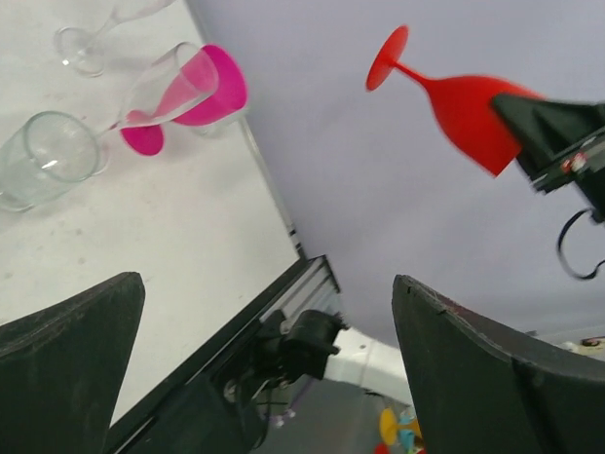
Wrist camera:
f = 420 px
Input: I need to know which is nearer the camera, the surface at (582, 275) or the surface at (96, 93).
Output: The surface at (96, 93) is closest.
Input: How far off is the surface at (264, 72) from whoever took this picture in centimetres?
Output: 81.7cm or so.
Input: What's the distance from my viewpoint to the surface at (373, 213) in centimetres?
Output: The camera is 82.5cm from the surface at (373, 213).
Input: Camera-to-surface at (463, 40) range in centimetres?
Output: Estimated at 66.7cm.
